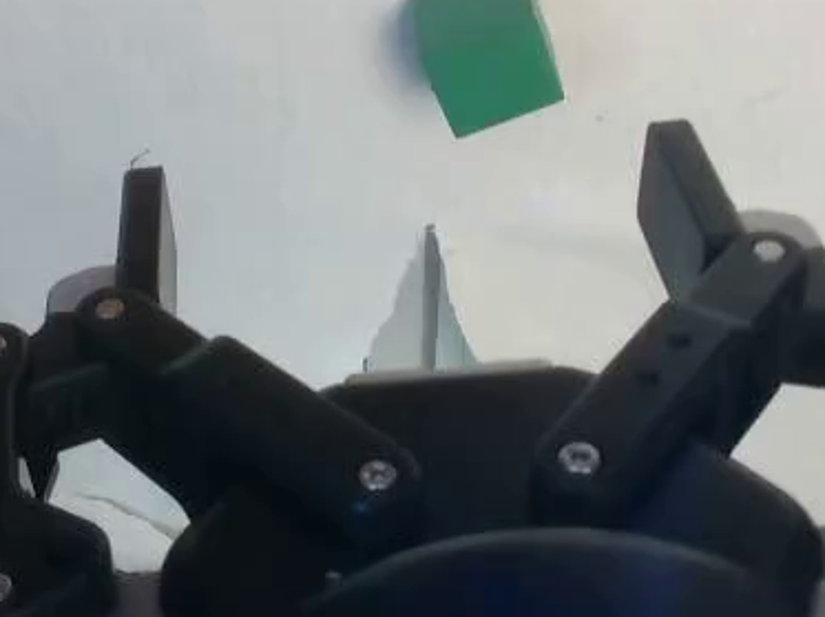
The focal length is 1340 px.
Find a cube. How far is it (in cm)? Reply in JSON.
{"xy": [481, 34], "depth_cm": 56.3}
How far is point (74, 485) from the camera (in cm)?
86.3
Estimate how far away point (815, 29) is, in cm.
61.5
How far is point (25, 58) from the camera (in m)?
0.625
